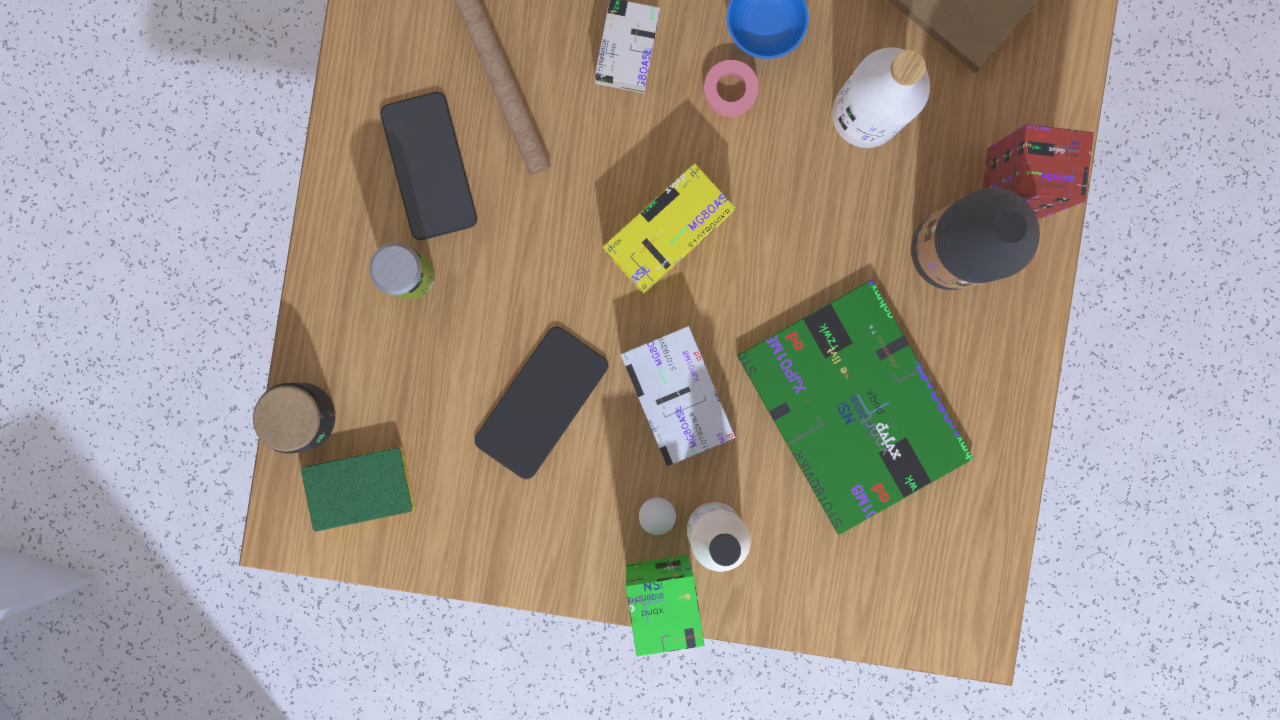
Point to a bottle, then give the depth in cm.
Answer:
[976, 240], 171.6 cm

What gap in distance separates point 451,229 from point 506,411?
20.5cm

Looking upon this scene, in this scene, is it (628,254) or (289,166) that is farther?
(289,166)

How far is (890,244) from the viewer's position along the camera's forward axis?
1984 millimetres

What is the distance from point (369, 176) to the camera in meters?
1.982

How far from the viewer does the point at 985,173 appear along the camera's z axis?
1.976m

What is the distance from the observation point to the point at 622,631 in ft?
9.609

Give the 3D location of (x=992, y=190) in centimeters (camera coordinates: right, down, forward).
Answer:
(33.6, -16.1, 174.6)

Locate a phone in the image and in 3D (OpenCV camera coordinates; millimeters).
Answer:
(541, 402), at (-106, 46, 1973)

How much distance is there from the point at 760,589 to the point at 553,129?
1.789ft

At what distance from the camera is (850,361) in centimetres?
196.3

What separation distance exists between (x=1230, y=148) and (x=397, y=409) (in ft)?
5.220

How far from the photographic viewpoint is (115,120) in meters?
2.930

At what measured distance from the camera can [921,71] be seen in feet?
5.525

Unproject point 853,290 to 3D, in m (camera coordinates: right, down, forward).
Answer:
(0.229, -0.074, 1.964)

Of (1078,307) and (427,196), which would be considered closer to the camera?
(427,196)

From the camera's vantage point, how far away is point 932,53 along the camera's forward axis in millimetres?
1986

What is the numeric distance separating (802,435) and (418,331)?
428mm
